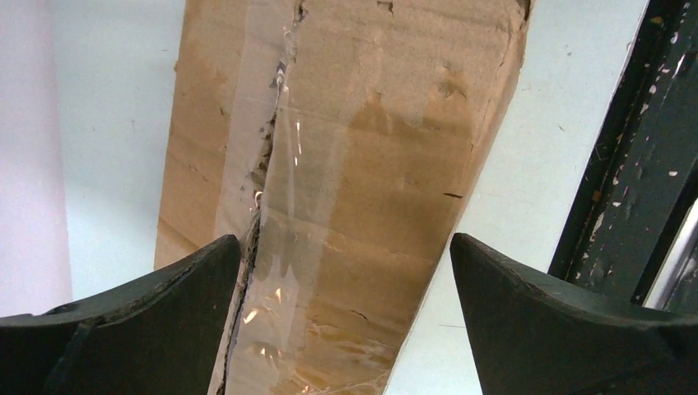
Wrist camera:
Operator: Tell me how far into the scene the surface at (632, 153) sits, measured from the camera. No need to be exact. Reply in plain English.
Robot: 10 inches from the camera.
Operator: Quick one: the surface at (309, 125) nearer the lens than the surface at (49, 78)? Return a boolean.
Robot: true
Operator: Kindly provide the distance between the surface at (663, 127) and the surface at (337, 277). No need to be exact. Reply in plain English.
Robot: Approximately 10 inches.
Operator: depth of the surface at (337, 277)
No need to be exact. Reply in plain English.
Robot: Around 5 inches.
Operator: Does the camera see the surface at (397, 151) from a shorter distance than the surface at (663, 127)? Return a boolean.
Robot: true
